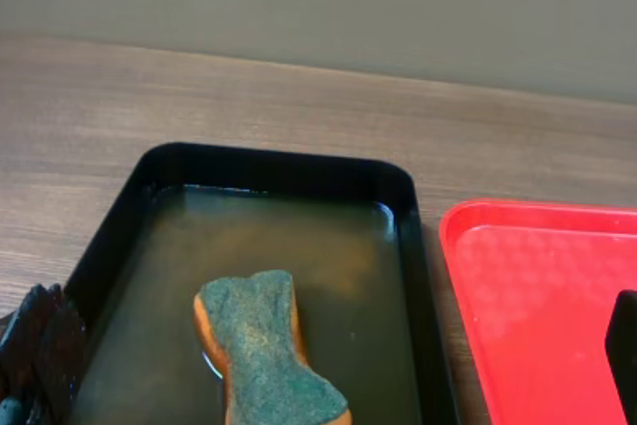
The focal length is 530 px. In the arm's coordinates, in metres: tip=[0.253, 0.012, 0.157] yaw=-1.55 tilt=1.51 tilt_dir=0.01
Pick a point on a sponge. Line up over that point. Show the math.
Sponge: pixel (244, 306)
Spot straight below the gripper: below the image
Gap right in the image: about -0.034 m
Gap up in the image: about 0.124 m
Image right, in the arm's axes = (cos(yaw), sin(yaw)) = (cos(-1.55), sin(-1.55)) = (0.021, -1.000)
Image up, in the arm's axes = (-sin(yaw), cos(yaw)) = (1.000, 0.021)
Move = gap right * image right + gap up * image up = -0.034 * (0.021, -1.000) + 0.124 * (1.000, 0.021) = (0.123, 0.037) m
New position = tip + move = (0.253, 0.012) + (0.123, 0.037) = (0.376, 0.049) m
Distance to move = sqrt(0.123^2 + 0.037^2) = 0.128 m
Lined up before the move (within 0.02 m)? 0.128 >= 0.02, so no
